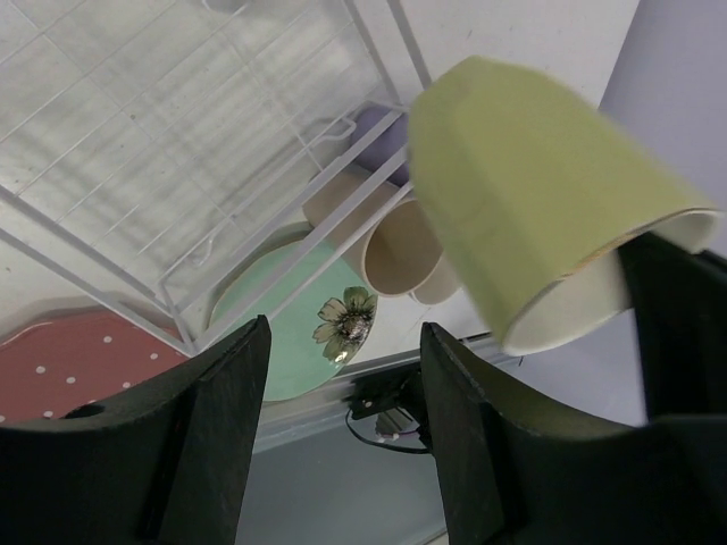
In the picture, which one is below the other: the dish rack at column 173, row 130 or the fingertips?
the fingertips
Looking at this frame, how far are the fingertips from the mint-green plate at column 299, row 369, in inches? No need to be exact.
15 inches
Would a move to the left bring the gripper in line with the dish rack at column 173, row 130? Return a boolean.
true
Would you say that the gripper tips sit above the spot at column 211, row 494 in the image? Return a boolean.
true
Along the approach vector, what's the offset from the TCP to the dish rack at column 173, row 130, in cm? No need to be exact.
22 centimetres
